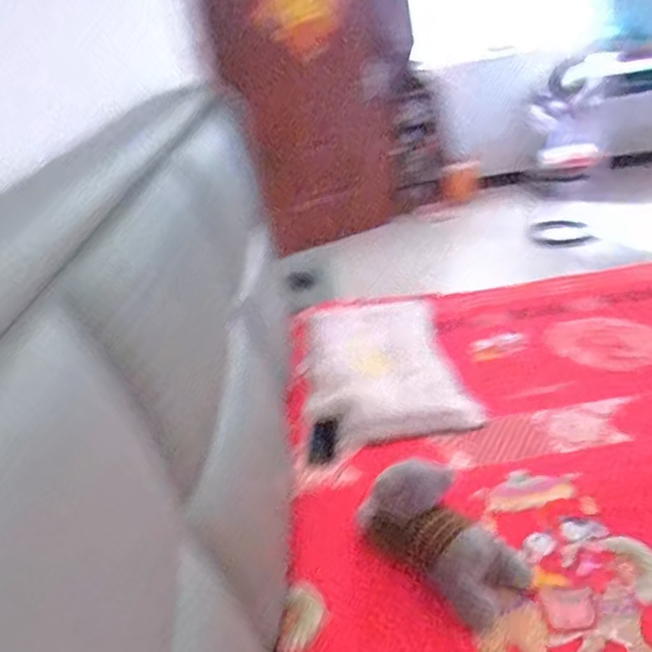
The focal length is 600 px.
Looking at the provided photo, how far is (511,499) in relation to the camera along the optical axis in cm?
116.5

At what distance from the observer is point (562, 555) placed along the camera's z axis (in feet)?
3.455

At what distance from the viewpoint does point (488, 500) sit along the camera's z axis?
116.3 centimetres

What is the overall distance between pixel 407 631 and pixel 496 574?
0.632 ft

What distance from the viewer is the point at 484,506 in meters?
1.148

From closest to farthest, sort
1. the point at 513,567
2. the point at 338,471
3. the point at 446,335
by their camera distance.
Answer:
1. the point at 513,567
2. the point at 338,471
3. the point at 446,335

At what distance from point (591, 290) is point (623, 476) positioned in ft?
2.591

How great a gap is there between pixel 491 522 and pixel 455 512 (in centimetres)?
7.5

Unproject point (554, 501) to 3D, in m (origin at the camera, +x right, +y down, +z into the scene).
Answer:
(0.441, 0.337, 1.156)

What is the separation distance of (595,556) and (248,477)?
67.7cm

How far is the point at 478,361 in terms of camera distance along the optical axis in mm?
1613

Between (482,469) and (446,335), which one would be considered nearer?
(482,469)

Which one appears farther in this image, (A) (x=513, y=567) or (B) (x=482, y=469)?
(B) (x=482, y=469)

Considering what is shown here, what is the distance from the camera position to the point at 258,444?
51.57 inches

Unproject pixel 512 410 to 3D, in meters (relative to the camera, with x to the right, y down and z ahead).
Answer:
(0.490, 0.221, 1.575)

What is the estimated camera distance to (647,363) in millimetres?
1529

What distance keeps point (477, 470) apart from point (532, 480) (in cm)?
10.9

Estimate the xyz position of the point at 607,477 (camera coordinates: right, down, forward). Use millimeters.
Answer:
(558, 301, 1191)

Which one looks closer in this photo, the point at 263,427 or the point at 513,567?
the point at 513,567

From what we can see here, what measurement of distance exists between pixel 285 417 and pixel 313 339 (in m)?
0.383

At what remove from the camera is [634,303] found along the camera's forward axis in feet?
5.697

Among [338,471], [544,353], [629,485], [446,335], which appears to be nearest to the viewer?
[629,485]

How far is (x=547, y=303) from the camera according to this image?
1.821 m
